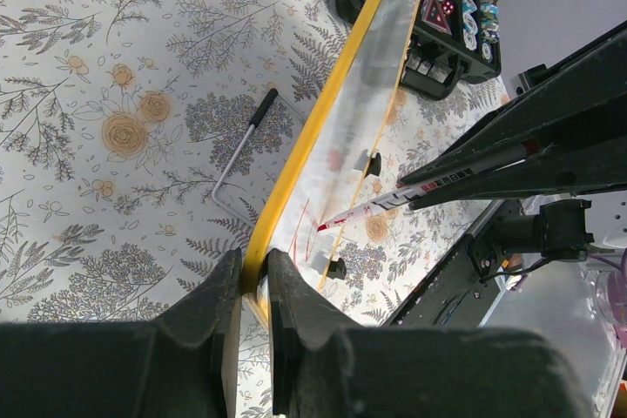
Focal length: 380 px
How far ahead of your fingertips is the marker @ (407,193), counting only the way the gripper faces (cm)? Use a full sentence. In the gripper's forward direction, the gap from the tips to the marker @ (407,193) measures 7.1 centimetres.
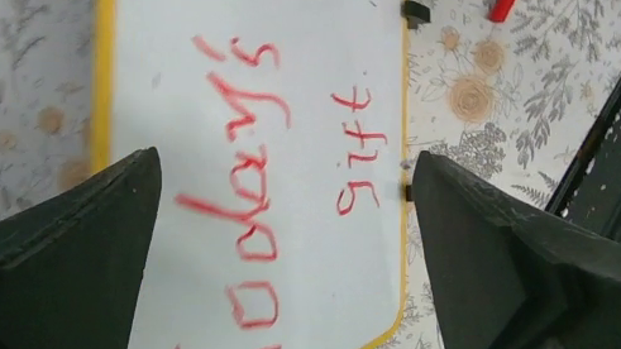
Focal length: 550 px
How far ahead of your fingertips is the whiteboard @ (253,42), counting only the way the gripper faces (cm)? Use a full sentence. In the gripper's forward direction, the gap from the tips to the whiteboard @ (253,42) measures 12.3 centimetres.
